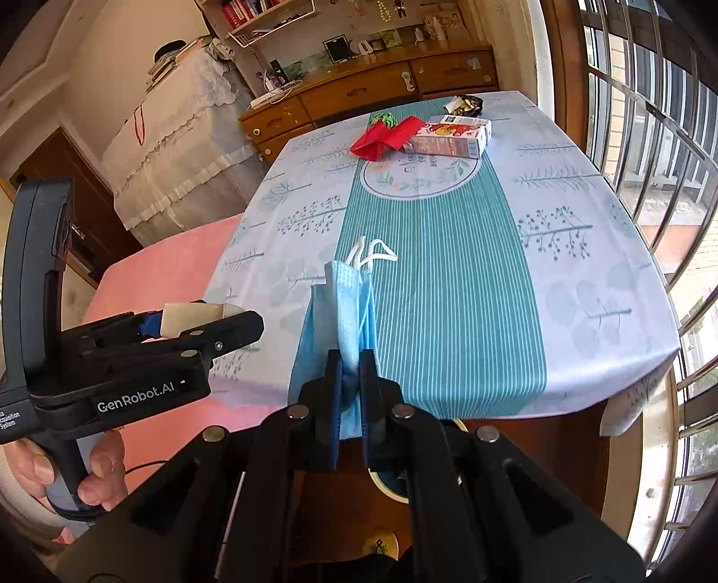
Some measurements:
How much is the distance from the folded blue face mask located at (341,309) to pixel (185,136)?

1668 mm.

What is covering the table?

A white and teal tablecloth with plant patterns

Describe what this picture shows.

A black gripper holds a blue face mask in front of a cloth-covered table with a carton and a red item on it, while a hand holds another black gripper on the left, in a room with a wooden drawer unit and a barred window.

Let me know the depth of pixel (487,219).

310 mm.

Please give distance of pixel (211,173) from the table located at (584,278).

1639 mm.

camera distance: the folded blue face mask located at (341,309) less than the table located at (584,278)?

Yes.

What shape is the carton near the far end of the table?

It is a rectangular box.

